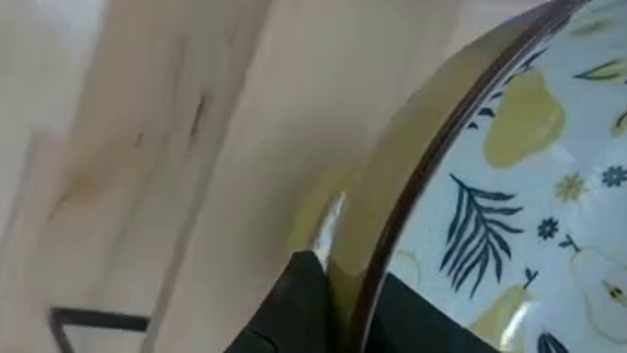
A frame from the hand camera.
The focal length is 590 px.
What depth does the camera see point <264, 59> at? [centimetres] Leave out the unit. 25.2
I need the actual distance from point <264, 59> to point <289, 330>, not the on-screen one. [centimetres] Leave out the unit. 19.1
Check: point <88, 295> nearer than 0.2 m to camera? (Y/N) N
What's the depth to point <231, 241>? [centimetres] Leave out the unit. 26.2
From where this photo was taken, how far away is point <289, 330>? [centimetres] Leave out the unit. 7.5
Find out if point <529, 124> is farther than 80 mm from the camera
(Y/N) Y
